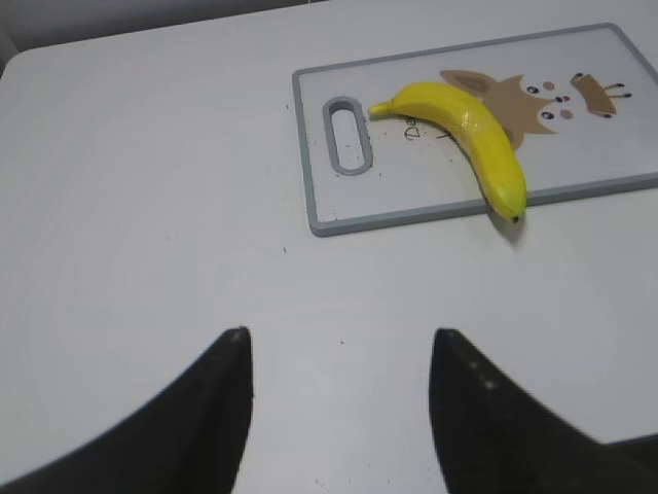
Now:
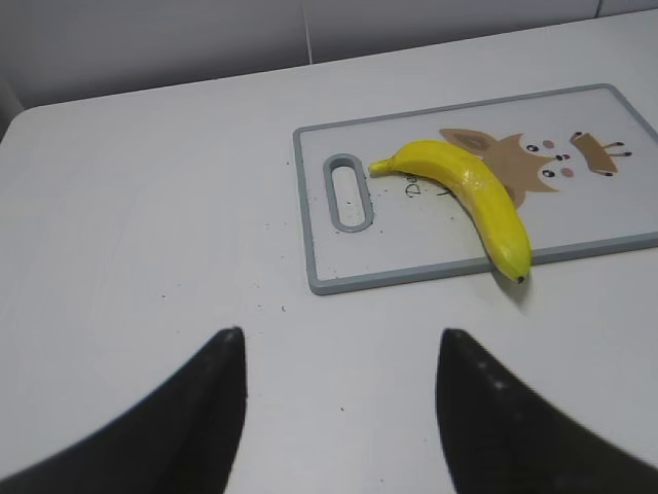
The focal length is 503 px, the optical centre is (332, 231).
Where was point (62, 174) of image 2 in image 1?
[61, 118]
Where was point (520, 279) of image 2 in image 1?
[515, 219]
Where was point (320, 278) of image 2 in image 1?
[320, 220]
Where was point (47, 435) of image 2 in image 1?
[64, 367]
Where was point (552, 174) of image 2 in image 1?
[551, 116]
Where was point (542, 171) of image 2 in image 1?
[541, 113]
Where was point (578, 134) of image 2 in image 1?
[579, 75]
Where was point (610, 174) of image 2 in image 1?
[608, 115]
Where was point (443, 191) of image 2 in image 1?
[442, 134]
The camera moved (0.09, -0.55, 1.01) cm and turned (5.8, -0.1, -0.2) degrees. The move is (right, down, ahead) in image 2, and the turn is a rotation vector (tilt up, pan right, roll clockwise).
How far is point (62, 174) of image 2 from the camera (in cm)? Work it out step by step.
Same point in image 1: (61, 118)
Lens distortion: small
Corrected for the turn = (61, 118) rotated by (-5.8, 0.1, 0.2) degrees = (67, 170)
Parallax in x = 67 − 62 = 5 px, too small to triangulate
Depth ≈ 57.1 cm
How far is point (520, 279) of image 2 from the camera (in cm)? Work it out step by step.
Same point in image 1: (515, 219)
Lens distortion: small
Corrected for the turn = (515, 219) rotated by (-5.8, 0.1, 0.2) degrees = (516, 271)
Parallax in y = 271 − 279 = -8 px, too small to triangulate
Depth ≈ 39.5 cm
